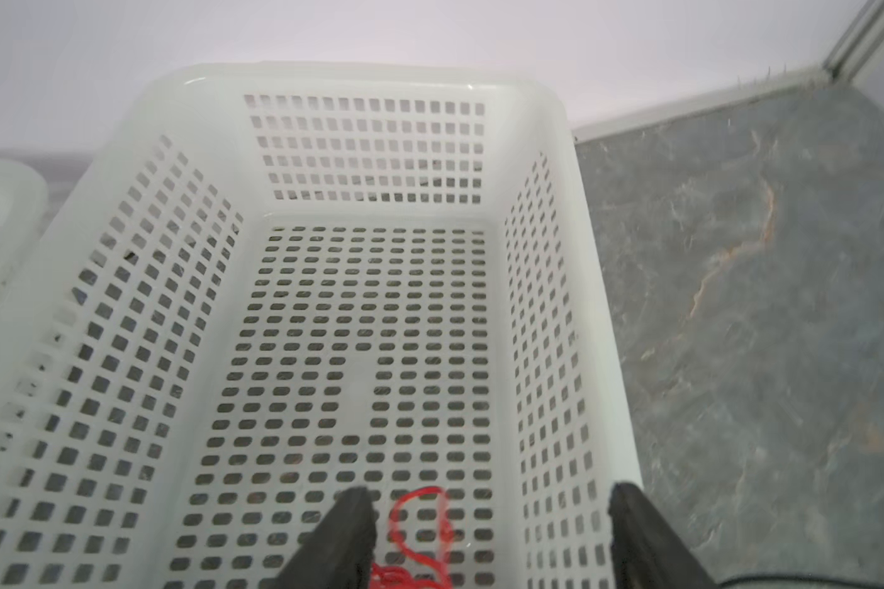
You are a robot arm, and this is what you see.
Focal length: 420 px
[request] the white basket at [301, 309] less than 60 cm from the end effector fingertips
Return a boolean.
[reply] true
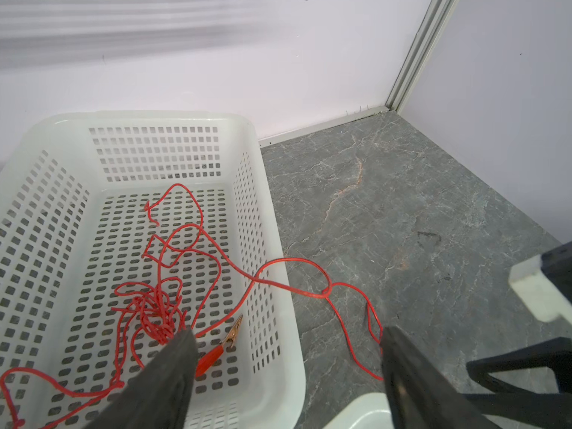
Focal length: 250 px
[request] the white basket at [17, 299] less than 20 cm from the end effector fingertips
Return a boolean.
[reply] false
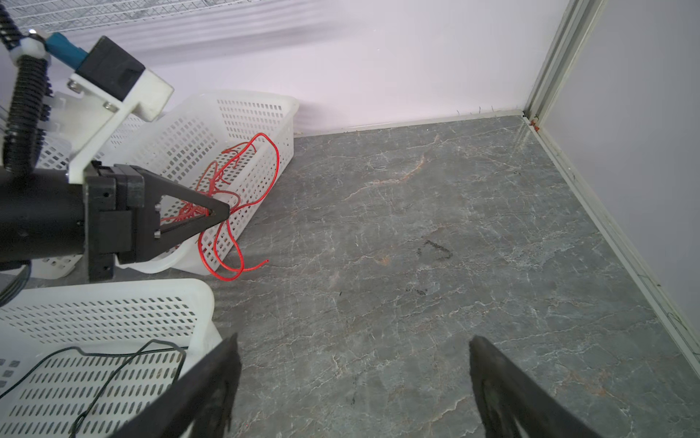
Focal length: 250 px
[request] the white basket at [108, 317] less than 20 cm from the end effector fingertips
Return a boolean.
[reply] false
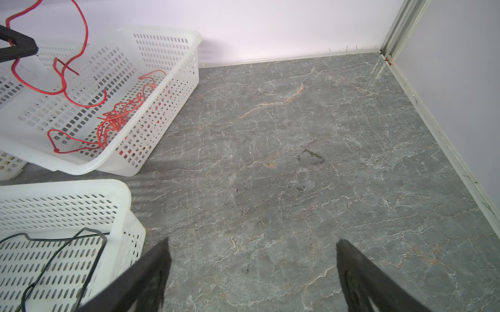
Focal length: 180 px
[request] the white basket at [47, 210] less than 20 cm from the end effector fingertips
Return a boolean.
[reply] false
